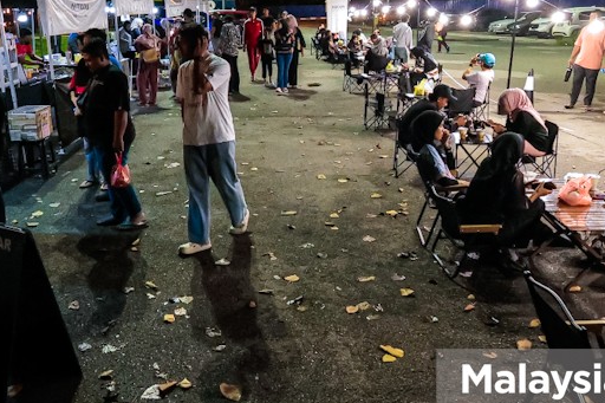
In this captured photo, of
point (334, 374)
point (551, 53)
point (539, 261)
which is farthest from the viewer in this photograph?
point (551, 53)

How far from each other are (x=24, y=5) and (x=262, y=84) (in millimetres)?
7252

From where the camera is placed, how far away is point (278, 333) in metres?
4.56

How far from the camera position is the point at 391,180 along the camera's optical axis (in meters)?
8.41

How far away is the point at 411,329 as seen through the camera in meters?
4.70

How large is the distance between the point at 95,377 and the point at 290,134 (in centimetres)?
759

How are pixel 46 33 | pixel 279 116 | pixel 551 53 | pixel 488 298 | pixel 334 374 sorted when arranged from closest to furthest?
1. pixel 334 374
2. pixel 488 298
3. pixel 46 33
4. pixel 279 116
5. pixel 551 53

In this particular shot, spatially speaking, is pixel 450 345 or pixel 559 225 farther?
pixel 559 225

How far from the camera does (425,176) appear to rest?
6083 millimetres

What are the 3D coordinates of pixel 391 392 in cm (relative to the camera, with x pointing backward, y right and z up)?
(-396, 53, -118)

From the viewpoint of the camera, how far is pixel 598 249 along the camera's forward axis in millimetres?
5791

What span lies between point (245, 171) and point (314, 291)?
373 centimetres

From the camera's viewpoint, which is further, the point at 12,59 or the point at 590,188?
the point at 12,59

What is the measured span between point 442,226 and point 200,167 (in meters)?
2.31

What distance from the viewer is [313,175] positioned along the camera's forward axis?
8508mm

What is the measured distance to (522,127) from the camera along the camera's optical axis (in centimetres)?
738

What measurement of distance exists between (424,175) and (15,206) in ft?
15.9

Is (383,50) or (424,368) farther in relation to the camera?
(383,50)

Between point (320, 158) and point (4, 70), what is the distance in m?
5.23

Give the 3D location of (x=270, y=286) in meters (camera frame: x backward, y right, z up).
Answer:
(-5.26, -0.30, -0.72)

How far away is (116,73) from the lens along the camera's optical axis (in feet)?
19.2

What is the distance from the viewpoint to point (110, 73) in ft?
19.0

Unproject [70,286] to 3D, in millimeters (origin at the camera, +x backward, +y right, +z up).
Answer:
(-5117, -2027, -727)
